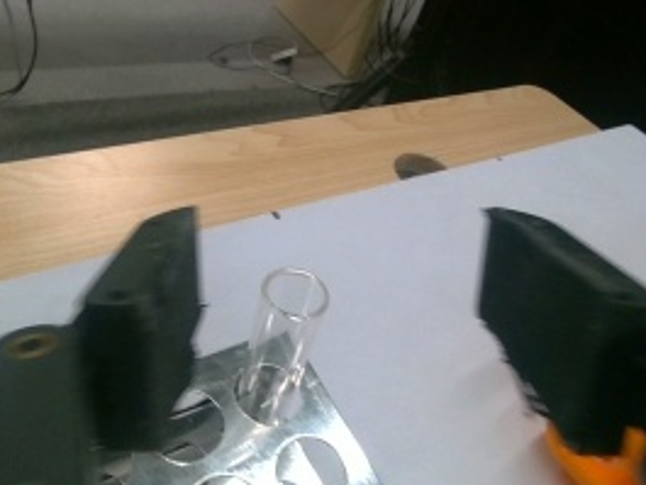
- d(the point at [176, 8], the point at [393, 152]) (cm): 183.2
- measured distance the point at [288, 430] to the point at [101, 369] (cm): 7.4
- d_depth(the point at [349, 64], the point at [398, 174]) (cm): 139.7
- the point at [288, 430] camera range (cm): 13.5
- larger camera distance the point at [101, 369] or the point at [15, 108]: point at [15, 108]
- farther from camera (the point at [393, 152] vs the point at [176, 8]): point at [176, 8]
